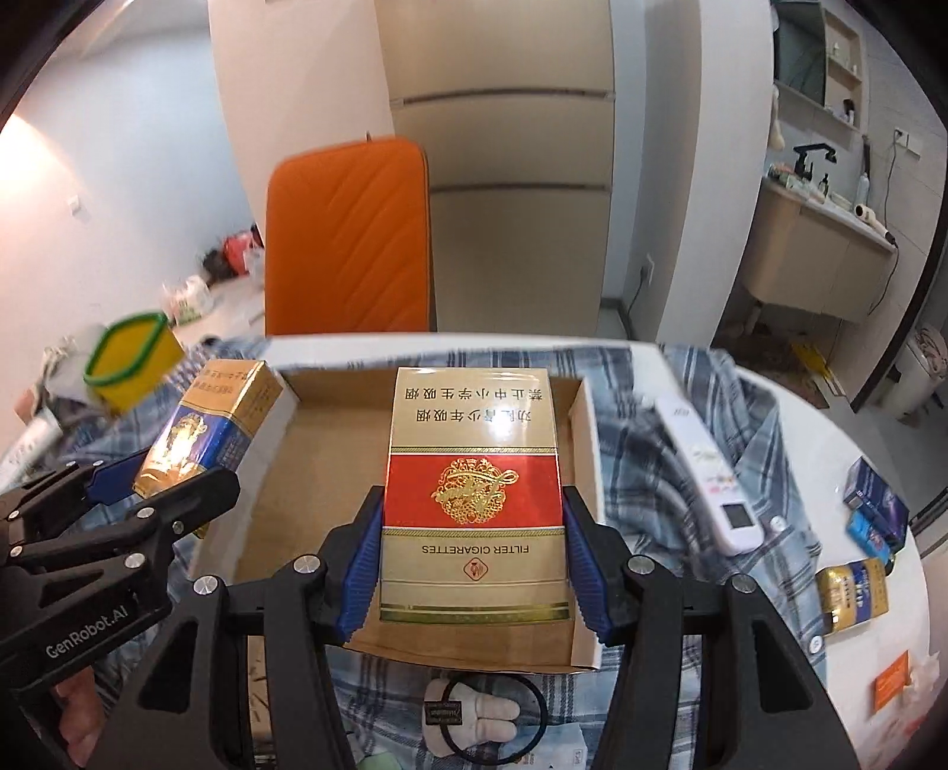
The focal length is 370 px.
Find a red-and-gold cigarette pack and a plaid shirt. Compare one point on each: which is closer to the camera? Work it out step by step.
Red-and-gold cigarette pack: pixel (472, 533), depth: about 10.3 cm
Plaid shirt: pixel (650, 490), depth: about 21.2 cm
Comparison: 10.3 < 21.2
Closer to the camera: red-and-gold cigarette pack
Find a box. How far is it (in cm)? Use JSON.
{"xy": [317, 464], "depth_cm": 25.3}
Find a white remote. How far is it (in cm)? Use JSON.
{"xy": [739, 533], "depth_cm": 16.2}
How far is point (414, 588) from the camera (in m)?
0.096
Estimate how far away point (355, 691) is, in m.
0.149
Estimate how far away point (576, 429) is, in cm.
24.3
